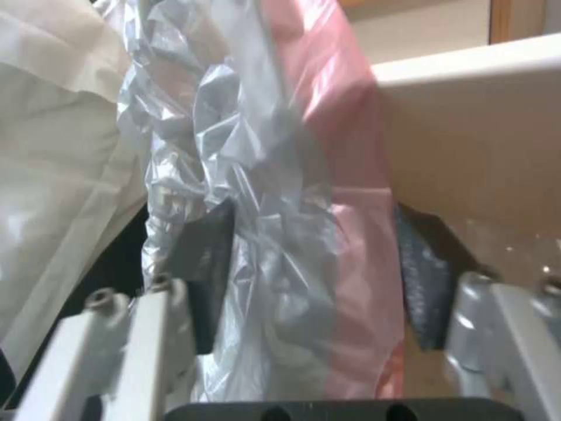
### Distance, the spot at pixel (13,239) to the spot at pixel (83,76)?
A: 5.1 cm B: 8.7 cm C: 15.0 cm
C: 15.0 cm

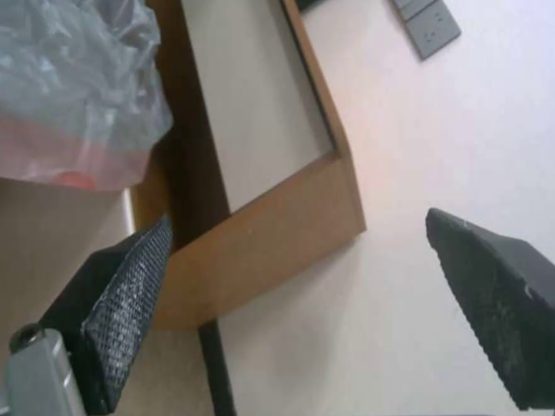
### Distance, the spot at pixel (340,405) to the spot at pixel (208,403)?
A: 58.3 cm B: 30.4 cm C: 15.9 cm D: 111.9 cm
B: 30.4 cm

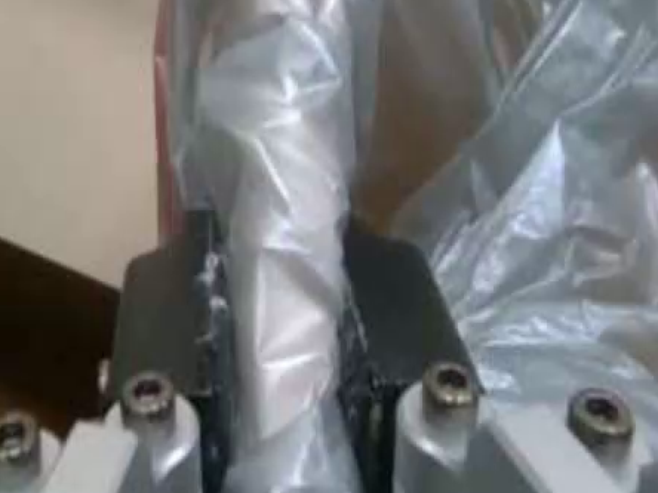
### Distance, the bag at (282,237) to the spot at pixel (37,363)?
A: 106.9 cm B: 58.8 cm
B: 58.8 cm

